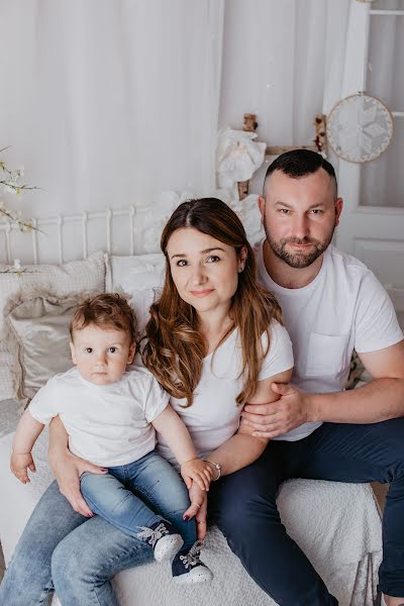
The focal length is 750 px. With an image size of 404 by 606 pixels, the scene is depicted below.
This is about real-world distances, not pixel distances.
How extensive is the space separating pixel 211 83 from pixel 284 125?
0.42m

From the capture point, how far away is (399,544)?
5.61 ft

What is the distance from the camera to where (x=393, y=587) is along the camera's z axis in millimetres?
1718

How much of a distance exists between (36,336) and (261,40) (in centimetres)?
152

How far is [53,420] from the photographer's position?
5.74 feet

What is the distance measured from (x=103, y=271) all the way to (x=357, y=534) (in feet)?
4.37

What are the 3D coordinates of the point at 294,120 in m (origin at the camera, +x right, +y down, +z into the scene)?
(0.39, -0.77, 3.18)

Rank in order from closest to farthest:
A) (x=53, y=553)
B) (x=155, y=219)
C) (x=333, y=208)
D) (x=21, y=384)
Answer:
(x=53, y=553) → (x=333, y=208) → (x=21, y=384) → (x=155, y=219)

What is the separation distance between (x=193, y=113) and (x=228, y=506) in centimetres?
172

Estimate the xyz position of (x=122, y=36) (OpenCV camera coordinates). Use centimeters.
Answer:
(-29, -97, 275)

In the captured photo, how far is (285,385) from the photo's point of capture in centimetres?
173

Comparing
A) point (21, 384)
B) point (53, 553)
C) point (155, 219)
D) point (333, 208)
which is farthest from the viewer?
point (155, 219)

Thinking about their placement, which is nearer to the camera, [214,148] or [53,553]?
[53,553]

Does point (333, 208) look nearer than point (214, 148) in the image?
Yes

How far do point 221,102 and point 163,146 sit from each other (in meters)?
0.41

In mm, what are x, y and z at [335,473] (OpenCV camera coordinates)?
(328, 417, 1843)

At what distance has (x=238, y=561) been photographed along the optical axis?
1.60 metres

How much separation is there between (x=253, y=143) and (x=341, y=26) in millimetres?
599

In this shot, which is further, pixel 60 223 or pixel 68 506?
pixel 60 223

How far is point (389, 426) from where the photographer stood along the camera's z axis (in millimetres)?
1855

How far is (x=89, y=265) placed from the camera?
269 cm

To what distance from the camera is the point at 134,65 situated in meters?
2.79

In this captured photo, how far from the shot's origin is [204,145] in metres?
2.91
